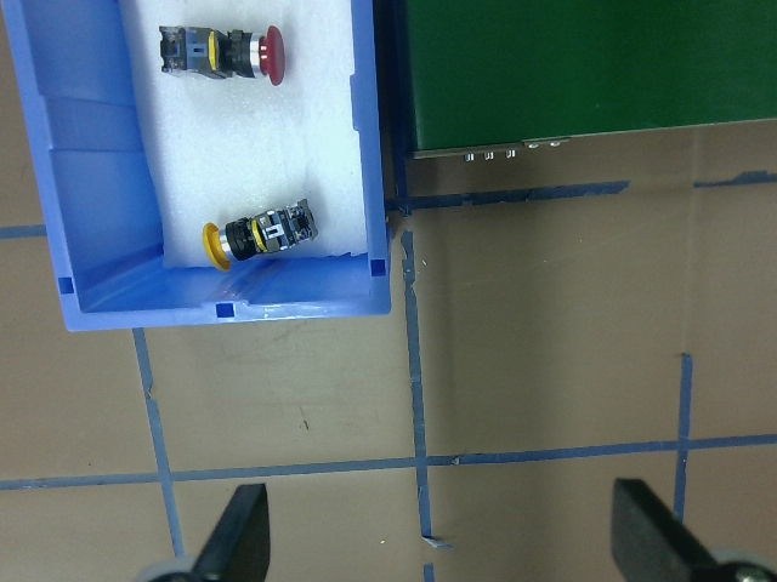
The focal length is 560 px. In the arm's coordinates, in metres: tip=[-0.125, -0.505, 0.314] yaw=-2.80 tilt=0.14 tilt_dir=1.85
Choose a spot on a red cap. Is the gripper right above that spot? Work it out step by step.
Red cap: pixel (271, 45)
Spot straight below the gripper: (409, 266)
Error right in the image: about -0.096 m
Error up in the image: about 0.166 m
Image right, in the arm's axes = (cos(yaw), sin(yaw)) = (cos(-2.80), sin(-2.80)) = (-0.942, -0.335)
Image up, in the arm's axes = (-sin(yaw), cos(yaw)) = (0.335, -0.942)
Move = error right * image right + error up * image up = -0.096 * (-0.942, -0.335) + 0.166 * (0.335, -0.942) = (0.146, -0.124) m
Target = tip + move = (-0.125, -0.505) + (0.146, -0.124) = (0.021, -0.629) m
Length of the move = sqrt(0.146^2 + (-0.124)^2) = 0.192 m
Lined up (within 0.02 m)? 0.192 >= 0.02, so no
